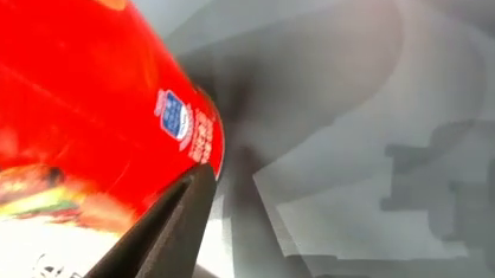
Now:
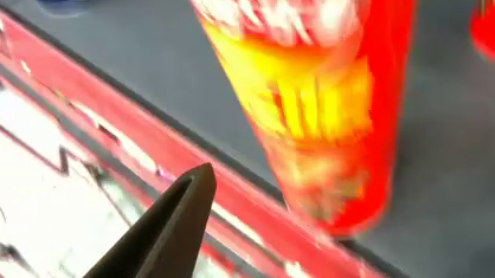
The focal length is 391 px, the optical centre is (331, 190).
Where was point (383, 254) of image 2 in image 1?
hidden
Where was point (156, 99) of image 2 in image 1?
out of view
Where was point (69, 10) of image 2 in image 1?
out of view
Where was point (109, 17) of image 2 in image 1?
out of view
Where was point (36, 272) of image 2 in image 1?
out of view
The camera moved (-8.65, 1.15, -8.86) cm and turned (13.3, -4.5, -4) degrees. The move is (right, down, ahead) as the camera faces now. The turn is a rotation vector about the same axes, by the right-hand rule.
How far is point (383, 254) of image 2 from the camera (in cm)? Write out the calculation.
Match in image 1: hidden, so can't triangulate
Estimated depth ≈ 23.0 cm
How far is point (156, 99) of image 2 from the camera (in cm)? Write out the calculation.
Match in image 1: out of view, so can't triangulate
Estimated depth ≈ 29.8 cm
